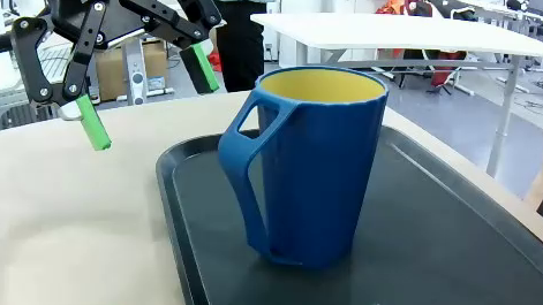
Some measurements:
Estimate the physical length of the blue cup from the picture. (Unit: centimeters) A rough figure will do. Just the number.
13
